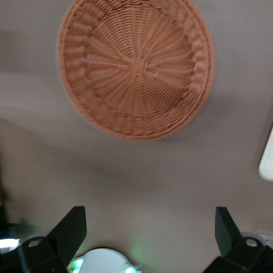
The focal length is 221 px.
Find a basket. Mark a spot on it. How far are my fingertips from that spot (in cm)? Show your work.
Where the fingertips would meet: at (152, 210), depth ≈ 16.3 cm
Basket: at (136, 68), depth ≈ 44.8 cm
Forward = object depth − fingertip depth = 44.8 − 16.3 = 28.5 cm
Right of the fingertips ≈ -5.4 cm
Down from the fingertips ≈ -19.7 cm
Total distance = √(forward² + right² + down²) = √(28.5² + (-5.4)² + (-19.7)²) = 35.1 cm
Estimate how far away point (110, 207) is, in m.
0.600
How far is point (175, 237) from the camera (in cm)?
62.6
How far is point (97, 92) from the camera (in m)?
0.470
